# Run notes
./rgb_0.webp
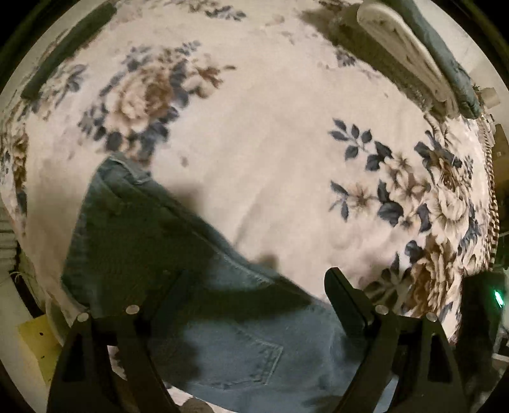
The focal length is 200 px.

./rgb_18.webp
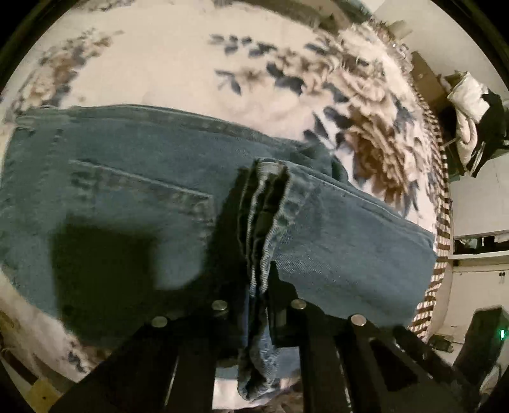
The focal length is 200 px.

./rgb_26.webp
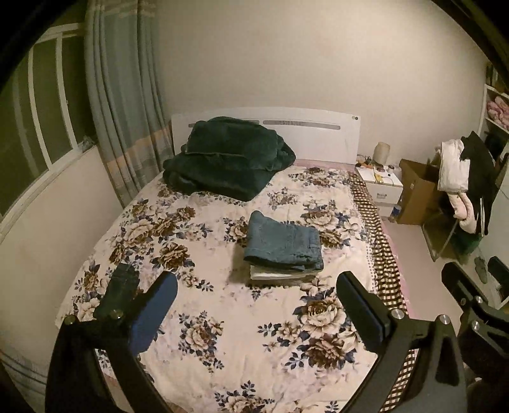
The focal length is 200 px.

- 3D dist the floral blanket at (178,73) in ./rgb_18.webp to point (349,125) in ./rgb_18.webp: 21 cm
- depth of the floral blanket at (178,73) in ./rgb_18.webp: 15 cm
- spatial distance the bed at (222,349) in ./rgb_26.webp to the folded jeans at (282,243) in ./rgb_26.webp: 47 cm
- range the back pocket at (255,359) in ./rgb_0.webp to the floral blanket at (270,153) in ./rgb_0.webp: 21 cm
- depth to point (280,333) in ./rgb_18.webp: 6 cm
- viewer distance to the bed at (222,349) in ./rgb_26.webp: 56 cm
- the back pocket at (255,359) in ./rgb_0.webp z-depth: 16 cm
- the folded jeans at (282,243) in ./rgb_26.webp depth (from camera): 75 cm
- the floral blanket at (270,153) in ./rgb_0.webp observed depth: 19 cm
